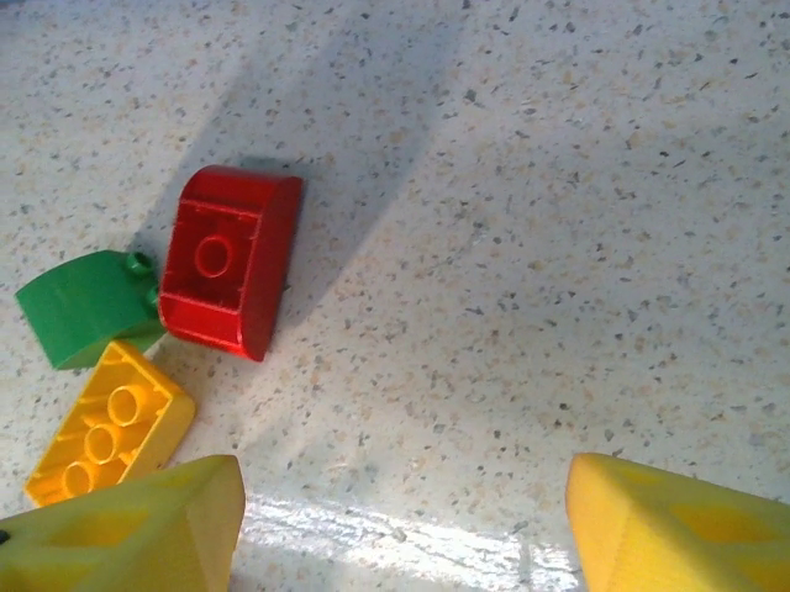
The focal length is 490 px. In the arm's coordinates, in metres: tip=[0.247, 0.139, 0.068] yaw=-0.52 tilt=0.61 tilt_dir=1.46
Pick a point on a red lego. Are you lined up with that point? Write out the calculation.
Red lego: pixel (226, 268)
Going straight down, the gripper lands at: (454, 429)
Gap right in the picture ≈ -0.066 m
Gap up in the picture ≈ 0.050 m
Picture right, in the arm's axes = (cos(yaw), sin(yaw)) = (cos(-0.52), sin(-0.52)) = (0.868, -0.497)
Picture up, in the arm's axes = (-sin(yaw), cos(yaw)) = (0.497, 0.868)
Move = gap right · picture right + gap up · picture up = -0.066 · (0.868, -0.497) + 0.050 · (0.497, 0.868) = (-0.032, 0.076) m
New position = tip + move = (0.247, 0.139) + (-0.032, 0.076) = (0.215, 0.215) m
Length of the move = √((-0.032)² + 0.076²) = 0.082 m
Lined up (within 0.02 m)? 0.082 ≥ 0.02, so no
